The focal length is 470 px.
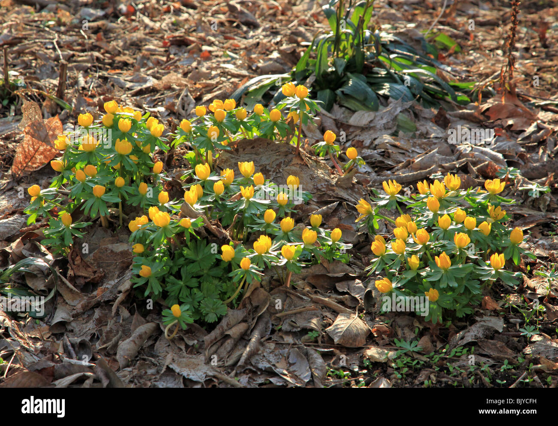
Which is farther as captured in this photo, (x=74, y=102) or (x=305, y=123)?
(x=74, y=102)

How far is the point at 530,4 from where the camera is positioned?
24.4 ft

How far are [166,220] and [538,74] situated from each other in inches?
200

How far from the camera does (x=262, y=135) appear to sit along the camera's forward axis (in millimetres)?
3277

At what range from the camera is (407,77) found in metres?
4.66

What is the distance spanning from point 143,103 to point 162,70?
2.89 feet

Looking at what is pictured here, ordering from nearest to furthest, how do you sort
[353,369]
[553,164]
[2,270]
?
[353,369], [2,270], [553,164]

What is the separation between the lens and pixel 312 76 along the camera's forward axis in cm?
462

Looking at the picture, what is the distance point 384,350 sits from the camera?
2.52 m

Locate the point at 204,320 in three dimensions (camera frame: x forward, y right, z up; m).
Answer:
(2.59, -0.41, -0.58)

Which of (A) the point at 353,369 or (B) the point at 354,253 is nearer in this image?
(A) the point at 353,369

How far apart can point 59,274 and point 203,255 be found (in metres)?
0.93

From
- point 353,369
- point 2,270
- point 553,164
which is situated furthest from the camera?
point 553,164

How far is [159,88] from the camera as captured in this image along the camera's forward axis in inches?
187

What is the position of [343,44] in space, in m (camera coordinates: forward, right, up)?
(4.70, 0.64, 1.67)

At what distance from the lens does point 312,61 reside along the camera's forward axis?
4602mm

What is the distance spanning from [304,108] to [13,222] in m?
2.07

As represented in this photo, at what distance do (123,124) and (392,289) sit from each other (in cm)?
172

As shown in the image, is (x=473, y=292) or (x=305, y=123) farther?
(x=305, y=123)

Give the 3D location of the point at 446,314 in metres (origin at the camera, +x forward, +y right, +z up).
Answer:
(2.67, 0.94, -0.57)

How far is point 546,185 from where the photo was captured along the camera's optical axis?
3697mm

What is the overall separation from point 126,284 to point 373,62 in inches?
136

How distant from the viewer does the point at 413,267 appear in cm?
249
